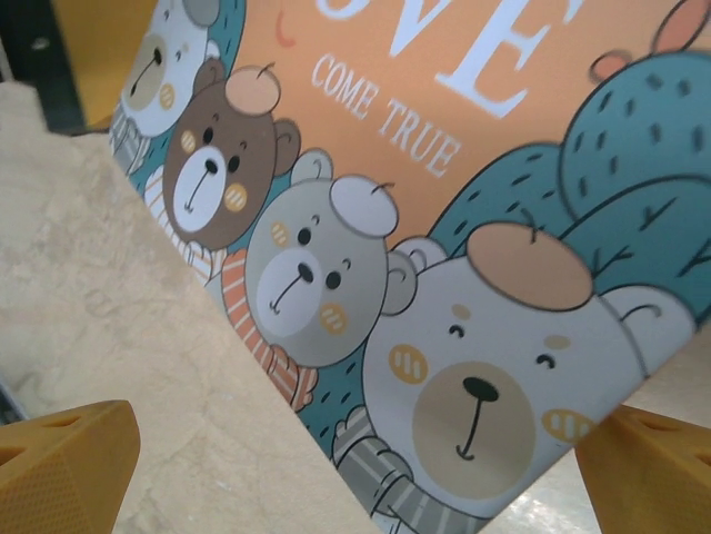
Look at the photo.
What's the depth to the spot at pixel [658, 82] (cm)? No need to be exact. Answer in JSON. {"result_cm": 6}
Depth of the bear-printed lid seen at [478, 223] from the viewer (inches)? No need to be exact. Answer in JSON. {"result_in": 3}
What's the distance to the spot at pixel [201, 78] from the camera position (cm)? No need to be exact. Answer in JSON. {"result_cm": 13}
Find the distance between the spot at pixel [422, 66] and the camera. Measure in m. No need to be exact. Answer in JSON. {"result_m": 0.08}
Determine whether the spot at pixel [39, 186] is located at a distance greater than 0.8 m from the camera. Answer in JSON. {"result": false}
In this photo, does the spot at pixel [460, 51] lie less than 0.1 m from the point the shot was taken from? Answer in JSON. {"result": true}
